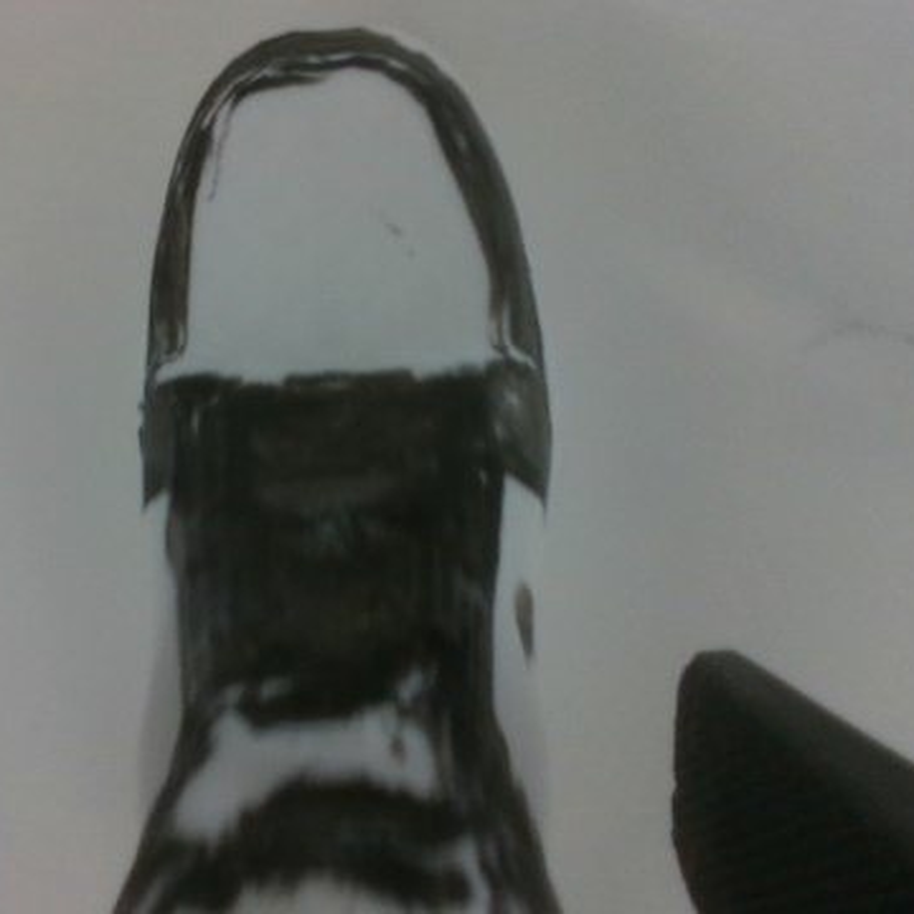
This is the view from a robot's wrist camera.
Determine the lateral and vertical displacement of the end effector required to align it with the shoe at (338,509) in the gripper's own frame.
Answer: 0.1 cm to the left, then 2.5 cm up
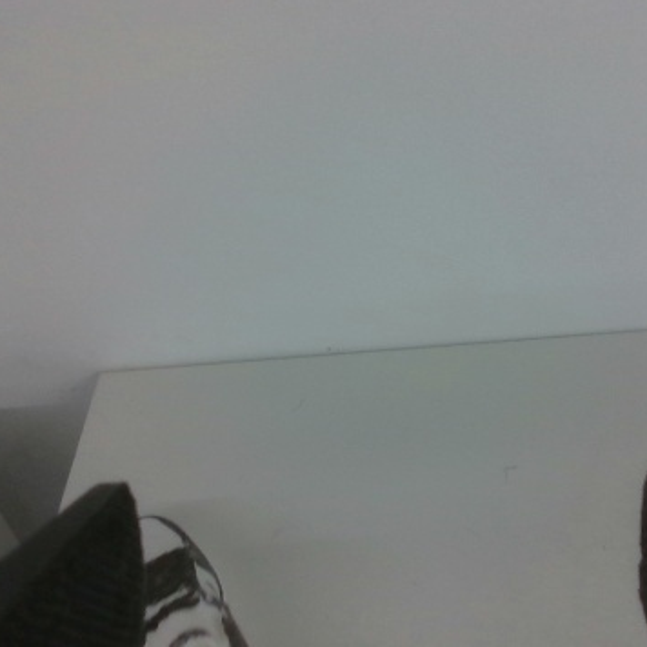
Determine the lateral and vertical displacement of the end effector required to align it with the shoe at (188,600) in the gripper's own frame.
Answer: 9.3 cm to the left, then 20.0 cm down
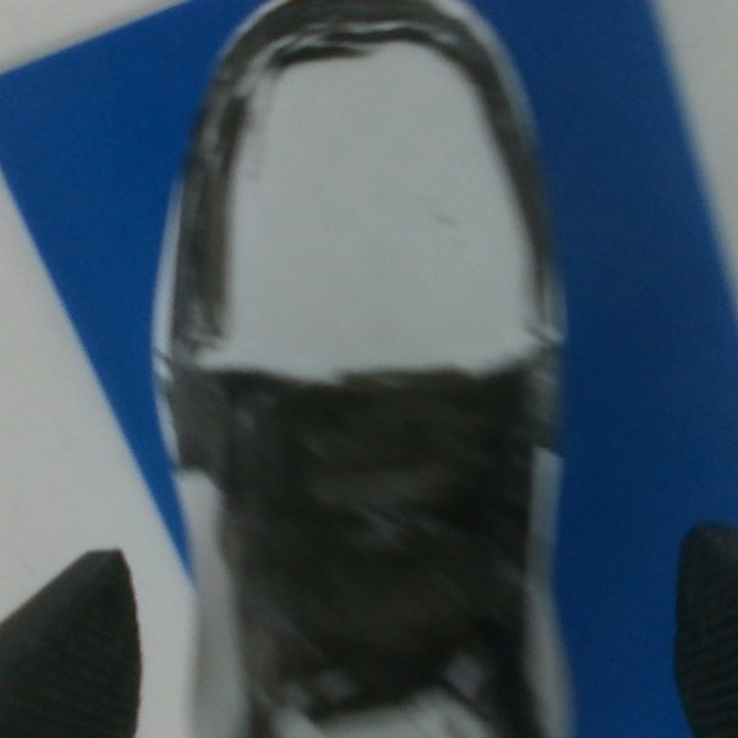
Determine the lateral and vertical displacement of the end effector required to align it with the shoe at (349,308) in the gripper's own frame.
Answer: 0.9 cm to the left, then 4.1 cm up
